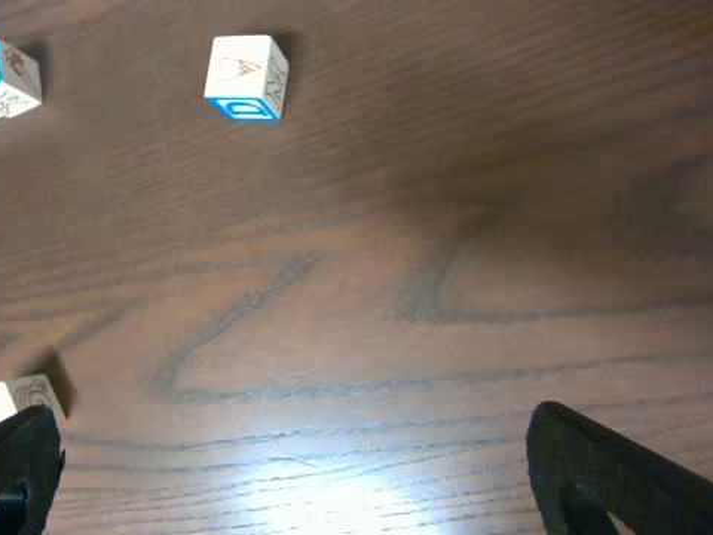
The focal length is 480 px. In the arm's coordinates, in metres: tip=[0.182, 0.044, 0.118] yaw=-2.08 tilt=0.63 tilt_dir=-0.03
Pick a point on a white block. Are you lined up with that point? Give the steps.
White block: at (247, 80)
Where the gripper would land, going straight down: (380, 376)
Gap right in the image ≈ -0.054 m
Gap up in the image ≈ 0.135 m
Image right, in the arm's axes = (cos(yaw), sin(yaw)) = (cos(-2.08), sin(-2.08)) = (-0.487, -0.873)
Image up, in the arm's axes = (-sin(yaw), cos(yaw)) = (0.873, -0.487)
Move = gap right · image right + gap up · image up = -0.054 · (-0.487, -0.873) + 0.135 · (0.873, -0.487) = (0.144, -0.019) m
Goal = tip + move = (0.182, 0.044) + (0.144, -0.019) = (0.326, 0.025) m
Length of the move = √(0.144² + (-0.019)²) = 0.145 m
Lined up (within 0.02 m)? 0.145 ≥ 0.02, so no
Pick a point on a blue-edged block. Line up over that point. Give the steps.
Blue-edged block: at (242, 109)
Where the gripper would land, going straight down: (380, 376)
Gap right in the image ≈ -0.062 m
Gap up in the image ≈ 0.128 m
Image right, in the arm's axes = (cos(yaw), sin(yaw)) = (cos(-2.08), sin(-2.08)) = (-0.487, -0.873)
Image up, in the arm's axes = (-sin(yaw), cos(yaw)) = (0.873, -0.487)
Move = gap right · image right + gap up · image up = -0.062 · (-0.487, -0.873) + 0.128 · (0.873, -0.487) = (0.142, -0.008) m
Goal = tip + move = (0.182, 0.044) + (0.142, -0.008) = (0.324, 0.036) m
Length of the move = √(0.142² + (-0.008)²) = 0.142 m
Lined up already (within 0.02 m)? 0.142 ≥ 0.02, so no
